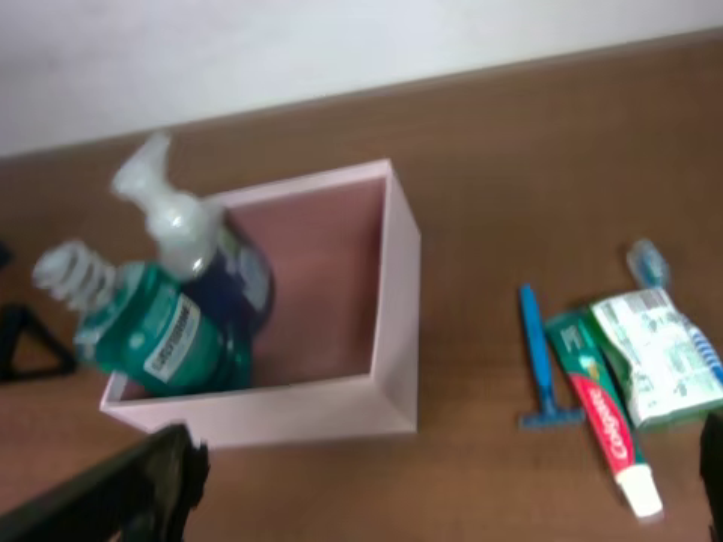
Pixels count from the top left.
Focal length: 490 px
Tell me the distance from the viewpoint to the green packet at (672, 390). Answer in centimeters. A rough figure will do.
I'd estimate 29 cm.

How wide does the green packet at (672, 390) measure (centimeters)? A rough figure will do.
It measures about 5 cm.

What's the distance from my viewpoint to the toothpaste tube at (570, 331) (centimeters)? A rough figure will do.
Roughly 35 cm.

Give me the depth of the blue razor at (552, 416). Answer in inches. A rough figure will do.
It's roughly 13 in from the lens.

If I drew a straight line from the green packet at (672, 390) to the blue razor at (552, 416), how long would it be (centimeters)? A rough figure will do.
I get 8 cm.

